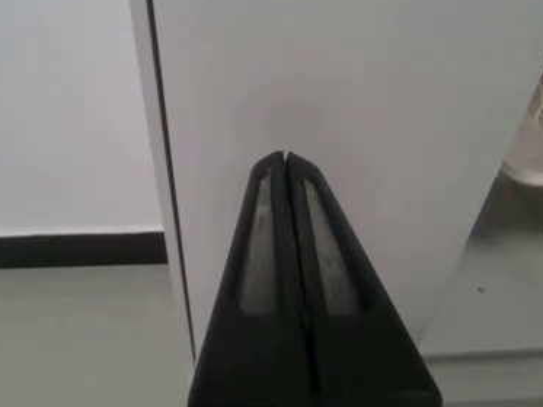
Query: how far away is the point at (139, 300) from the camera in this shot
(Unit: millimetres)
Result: Roughly 673 mm.
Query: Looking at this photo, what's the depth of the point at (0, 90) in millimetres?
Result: About 519 mm from the camera.
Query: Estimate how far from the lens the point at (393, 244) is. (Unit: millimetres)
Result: The camera is 369 mm from the point at (393, 244).
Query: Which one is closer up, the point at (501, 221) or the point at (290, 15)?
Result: The point at (290, 15), by the look of it.
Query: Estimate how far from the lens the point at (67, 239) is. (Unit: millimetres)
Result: The camera is 667 mm from the point at (67, 239).
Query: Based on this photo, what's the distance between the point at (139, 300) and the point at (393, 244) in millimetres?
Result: Best guess: 427 mm.
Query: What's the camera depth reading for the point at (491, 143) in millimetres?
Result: About 311 mm.
